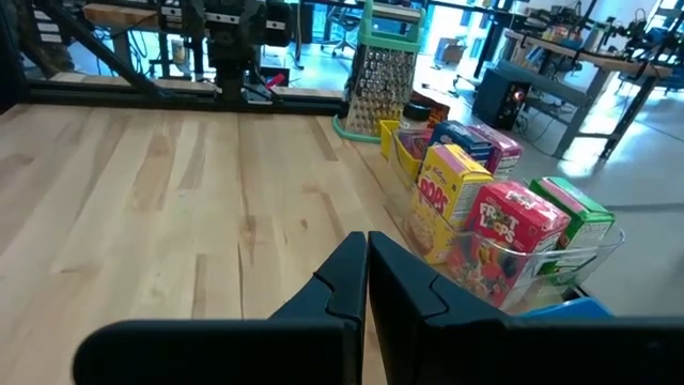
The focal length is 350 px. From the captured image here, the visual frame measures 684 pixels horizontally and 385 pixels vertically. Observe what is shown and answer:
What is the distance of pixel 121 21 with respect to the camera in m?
1.396

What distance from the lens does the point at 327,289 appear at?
0.069 metres

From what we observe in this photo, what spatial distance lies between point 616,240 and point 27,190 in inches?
26.07

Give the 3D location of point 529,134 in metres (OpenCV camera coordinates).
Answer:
(1.848, -0.563, 3.395)

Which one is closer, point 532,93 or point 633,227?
point 633,227

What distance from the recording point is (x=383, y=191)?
543mm

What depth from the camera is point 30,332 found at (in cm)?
28.2

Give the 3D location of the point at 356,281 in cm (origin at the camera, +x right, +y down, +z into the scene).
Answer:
(0.3, 1.9, 7.2)

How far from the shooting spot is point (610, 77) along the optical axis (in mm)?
2710

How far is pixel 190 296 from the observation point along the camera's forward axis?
33.4 centimetres

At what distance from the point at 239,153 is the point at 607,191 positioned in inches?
115.63

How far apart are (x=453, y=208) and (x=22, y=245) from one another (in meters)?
0.445

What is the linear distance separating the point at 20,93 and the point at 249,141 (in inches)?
15.85

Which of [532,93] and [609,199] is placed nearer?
[609,199]

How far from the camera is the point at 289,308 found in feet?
0.206

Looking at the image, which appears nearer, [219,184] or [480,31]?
[219,184]

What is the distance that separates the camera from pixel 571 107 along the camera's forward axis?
126.58 inches

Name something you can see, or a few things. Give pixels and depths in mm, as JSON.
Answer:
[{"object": "yellow box", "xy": [449, 193], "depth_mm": 371}]
